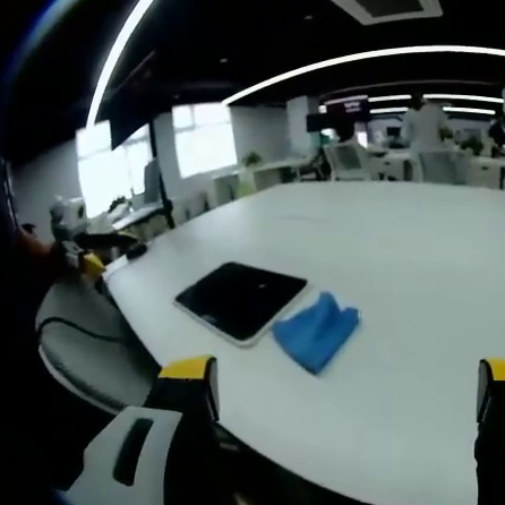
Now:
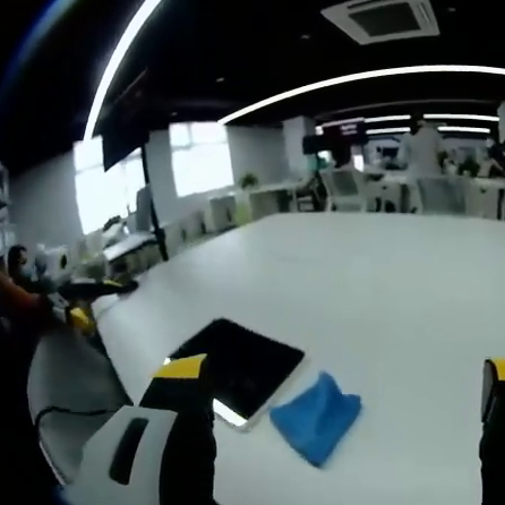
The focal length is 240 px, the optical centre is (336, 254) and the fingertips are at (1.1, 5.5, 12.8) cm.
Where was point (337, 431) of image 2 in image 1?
[335, 342]
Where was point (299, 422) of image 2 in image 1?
[298, 335]
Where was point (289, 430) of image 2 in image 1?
[288, 342]
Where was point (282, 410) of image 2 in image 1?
[283, 325]
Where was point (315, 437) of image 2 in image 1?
[312, 347]
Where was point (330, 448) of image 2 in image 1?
[326, 358]
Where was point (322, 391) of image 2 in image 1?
[322, 307]
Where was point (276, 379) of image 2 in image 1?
[279, 304]
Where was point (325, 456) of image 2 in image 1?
[321, 365]
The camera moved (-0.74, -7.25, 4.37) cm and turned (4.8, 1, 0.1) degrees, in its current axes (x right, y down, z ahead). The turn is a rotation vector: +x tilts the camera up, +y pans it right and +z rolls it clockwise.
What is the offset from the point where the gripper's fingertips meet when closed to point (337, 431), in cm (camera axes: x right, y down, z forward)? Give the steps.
In image 1: (335, 342)
Lens distortion: too large to triangulate
Estimated depth ≈ 21.1 cm
Right of the camera ≈ 0.2 cm
Down from the camera ≈ 19.5 cm
Offset = (right, down, depth) - fingertips = (0.2, 19.5, 21.1) - (1.1, 5.5, 12.8) = (-0.9, 14.0, 8.3) cm
Between the fingers? no
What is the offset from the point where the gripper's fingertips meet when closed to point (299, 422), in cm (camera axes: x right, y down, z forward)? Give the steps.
In image 1: (298, 335)
Lens distortion: too large to triangulate
Estimated depth ≈ 22.2 cm
Right of the camera ≈ -4.2 cm
Down from the camera ≈ 19.2 cm
Offset = (right, down, depth) - fingertips = (-4.2, 19.2, 22.2) - (1.1, 5.5, 12.8) = (-5.3, 13.7, 9.4) cm
Between the fingers? no
